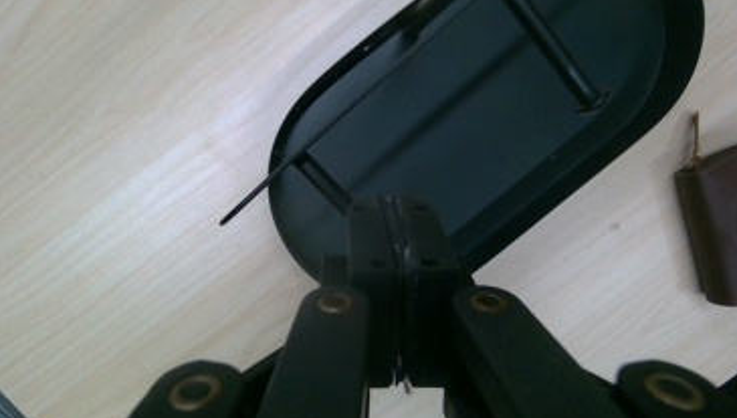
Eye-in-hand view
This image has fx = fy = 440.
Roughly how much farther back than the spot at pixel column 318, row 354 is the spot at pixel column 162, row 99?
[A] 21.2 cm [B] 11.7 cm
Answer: [A]
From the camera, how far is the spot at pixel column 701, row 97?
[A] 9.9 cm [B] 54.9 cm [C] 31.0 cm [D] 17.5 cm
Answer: [C]
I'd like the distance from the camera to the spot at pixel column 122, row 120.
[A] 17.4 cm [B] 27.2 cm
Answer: [B]
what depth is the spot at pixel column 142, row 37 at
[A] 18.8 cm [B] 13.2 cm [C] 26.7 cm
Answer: [C]
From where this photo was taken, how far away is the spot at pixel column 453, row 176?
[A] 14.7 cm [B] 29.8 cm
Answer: [B]
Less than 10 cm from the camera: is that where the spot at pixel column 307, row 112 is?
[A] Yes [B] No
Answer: [B]
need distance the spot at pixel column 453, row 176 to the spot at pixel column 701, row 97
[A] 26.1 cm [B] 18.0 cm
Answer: [B]
